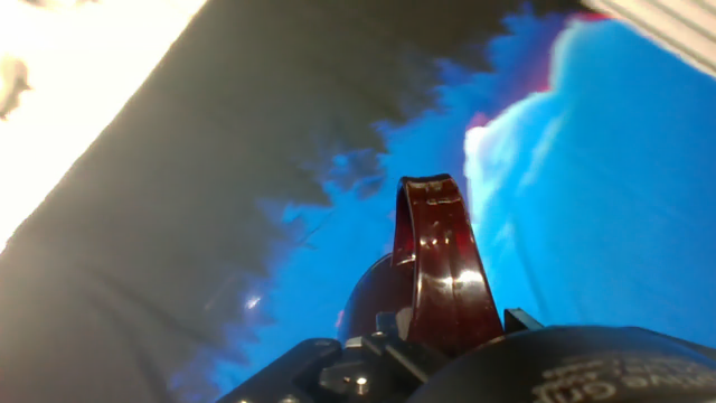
[request] closer one? the spot at (627, 69) / the spot at (172, 346)
Tell me briefly.
[reply] The spot at (172, 346), it seems.
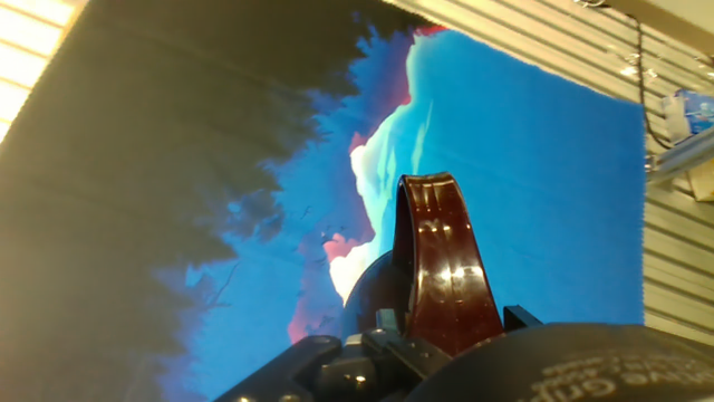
[request] closer one? the spot at (66, 122) / the spot at (684, 169)
Tell me briefly.
[reply] The spot at (66, 122), it seems.
